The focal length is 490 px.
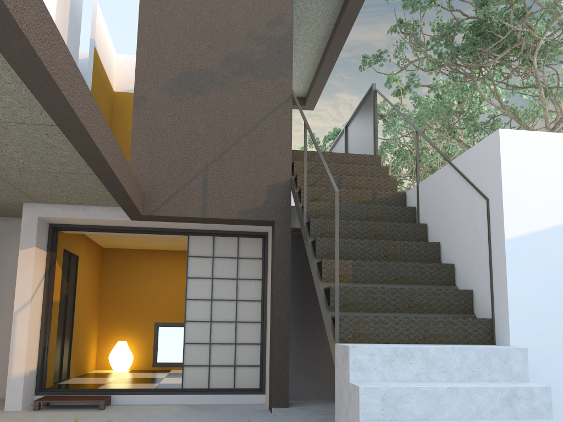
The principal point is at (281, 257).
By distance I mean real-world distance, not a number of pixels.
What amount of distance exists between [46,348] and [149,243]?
2715 millimetres

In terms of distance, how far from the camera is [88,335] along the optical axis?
299 inches

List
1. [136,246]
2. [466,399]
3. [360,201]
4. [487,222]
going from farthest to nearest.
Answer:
[136,246], [360,201], [487,222], [466,399]

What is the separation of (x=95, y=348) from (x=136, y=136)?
4277 mm

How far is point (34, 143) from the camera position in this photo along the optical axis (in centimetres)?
352

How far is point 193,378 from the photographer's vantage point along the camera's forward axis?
5.71 m

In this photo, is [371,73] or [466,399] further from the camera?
[371,73]

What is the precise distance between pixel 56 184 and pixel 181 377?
3.58 meters

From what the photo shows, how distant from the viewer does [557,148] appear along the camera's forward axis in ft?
11.4

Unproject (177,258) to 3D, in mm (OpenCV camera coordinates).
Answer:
(-1824, 29, 8541)

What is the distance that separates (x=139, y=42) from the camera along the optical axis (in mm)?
5372

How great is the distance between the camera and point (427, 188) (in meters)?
4.56

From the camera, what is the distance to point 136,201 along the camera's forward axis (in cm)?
473

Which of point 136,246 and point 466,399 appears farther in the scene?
point 136,246

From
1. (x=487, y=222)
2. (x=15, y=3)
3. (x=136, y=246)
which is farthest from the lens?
(x=136, y=246)

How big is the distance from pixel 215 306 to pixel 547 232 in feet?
12.2

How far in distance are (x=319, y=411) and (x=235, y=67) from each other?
385cm

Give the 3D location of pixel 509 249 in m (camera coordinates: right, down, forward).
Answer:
(1.56, -0.05, 3.31)

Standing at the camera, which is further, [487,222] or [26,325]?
[26,325]

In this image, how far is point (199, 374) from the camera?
5.72 meters

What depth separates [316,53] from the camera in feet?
25.5

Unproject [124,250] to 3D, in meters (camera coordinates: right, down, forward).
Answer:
(-2.73, -0.10, 8.44)

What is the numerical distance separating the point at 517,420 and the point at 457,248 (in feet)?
5.18
